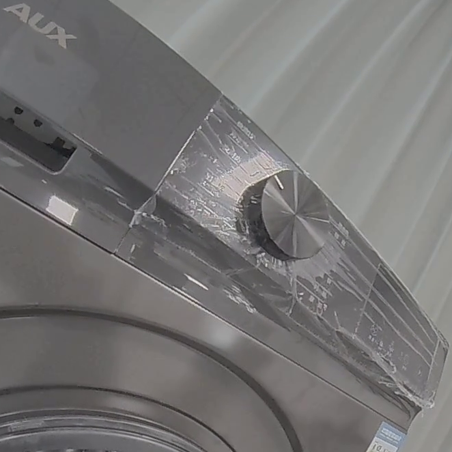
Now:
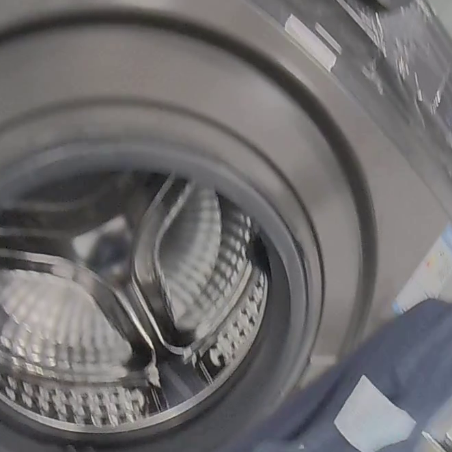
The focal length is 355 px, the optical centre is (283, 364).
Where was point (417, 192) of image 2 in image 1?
[346, 407]
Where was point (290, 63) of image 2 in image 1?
[202, 332]
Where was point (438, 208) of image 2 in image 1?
[371, 413]
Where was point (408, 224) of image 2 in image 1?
[340, 435]
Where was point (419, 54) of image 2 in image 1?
[337, 283]
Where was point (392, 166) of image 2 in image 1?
[317, 394]
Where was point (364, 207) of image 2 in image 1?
[293, 435]
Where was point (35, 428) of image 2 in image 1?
out of view
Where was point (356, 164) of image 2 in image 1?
[279, 404]
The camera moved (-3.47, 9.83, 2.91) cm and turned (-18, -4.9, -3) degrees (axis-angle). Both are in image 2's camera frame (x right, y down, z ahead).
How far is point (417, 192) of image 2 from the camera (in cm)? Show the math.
Same point in image 1: (346, 407)
Lens distortion: too large to triangulate
Estimated depth ≈ 29.4 cm
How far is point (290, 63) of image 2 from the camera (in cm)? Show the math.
Same point in image 1: (202, 332)
Lens distortion: too large to triangulate
Estimated depth ≈ 18.3 cm
